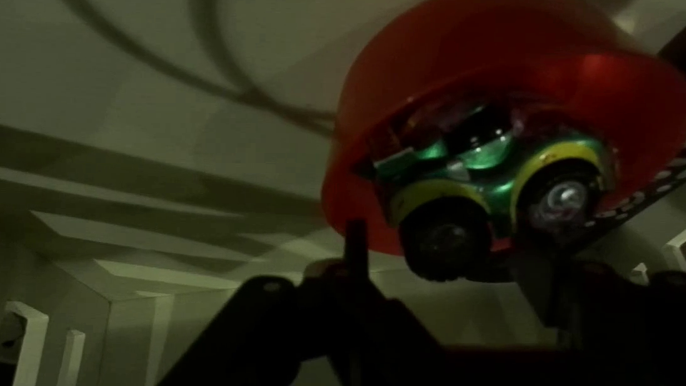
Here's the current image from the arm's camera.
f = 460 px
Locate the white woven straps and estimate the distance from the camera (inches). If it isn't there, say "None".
None
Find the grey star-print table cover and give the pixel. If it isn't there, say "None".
None
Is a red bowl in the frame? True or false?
True
